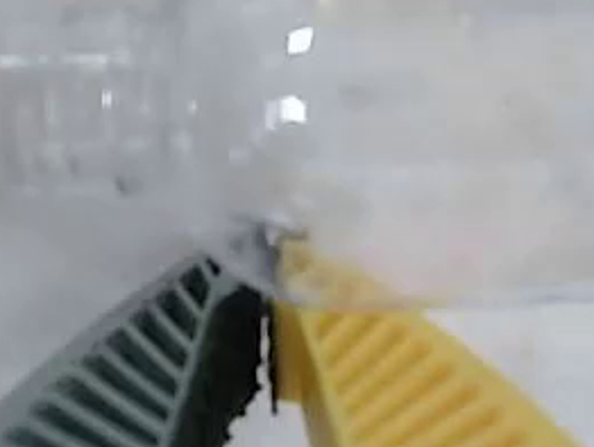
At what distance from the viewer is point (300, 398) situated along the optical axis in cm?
11.9

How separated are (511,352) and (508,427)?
33 mm

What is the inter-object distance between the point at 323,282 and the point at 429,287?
15 millimetres

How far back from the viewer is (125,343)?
110mm

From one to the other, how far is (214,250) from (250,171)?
0.010 m

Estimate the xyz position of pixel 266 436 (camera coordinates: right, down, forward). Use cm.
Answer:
(-0.4, 2.7, 13.7)

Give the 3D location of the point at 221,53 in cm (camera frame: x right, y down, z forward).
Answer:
(-0.9, -2.0, 12.1)

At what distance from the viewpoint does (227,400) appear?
0.368 ft

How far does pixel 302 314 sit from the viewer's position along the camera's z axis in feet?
0.383

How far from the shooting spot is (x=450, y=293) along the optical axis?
12.9cm

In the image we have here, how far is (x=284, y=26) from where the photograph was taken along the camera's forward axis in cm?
11.9

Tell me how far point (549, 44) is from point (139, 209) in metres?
0.054

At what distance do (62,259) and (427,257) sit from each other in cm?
4.5

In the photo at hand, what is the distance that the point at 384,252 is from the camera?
0.124m

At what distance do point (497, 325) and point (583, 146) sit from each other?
0.026m

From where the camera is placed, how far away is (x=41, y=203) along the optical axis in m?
0.128

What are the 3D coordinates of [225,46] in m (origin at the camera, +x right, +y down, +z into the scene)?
(-0.009, -0.021, 0.121)

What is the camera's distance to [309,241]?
121 mm
